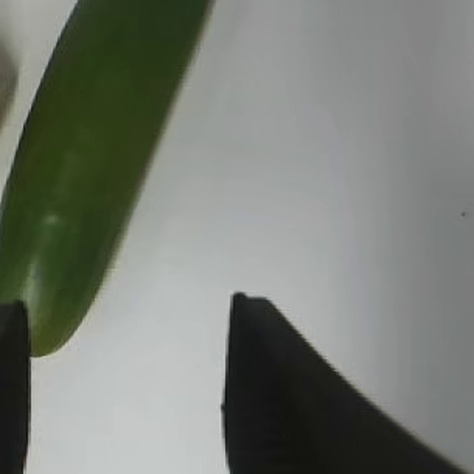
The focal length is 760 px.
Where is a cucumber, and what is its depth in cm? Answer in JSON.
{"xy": [126, 42], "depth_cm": 26.9}
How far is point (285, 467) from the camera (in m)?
0.085
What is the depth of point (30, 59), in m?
0.315
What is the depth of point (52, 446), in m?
0.305
